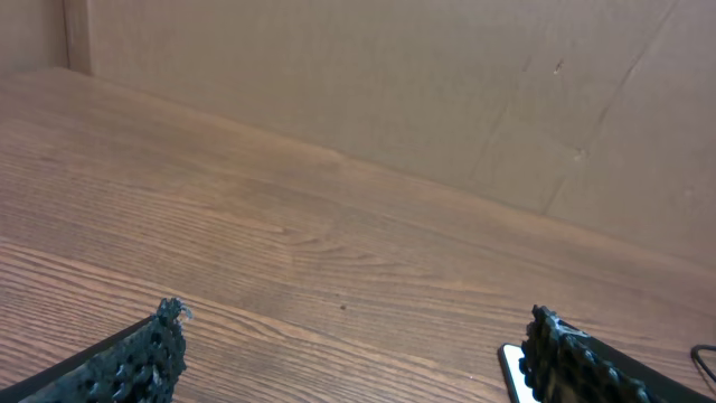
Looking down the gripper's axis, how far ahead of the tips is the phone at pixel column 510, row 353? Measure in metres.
about 0.165 metres
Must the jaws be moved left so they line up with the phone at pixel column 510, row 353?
no
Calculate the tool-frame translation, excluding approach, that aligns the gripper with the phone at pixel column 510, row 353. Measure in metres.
right: 0.139 metres, down: 0.196 metres
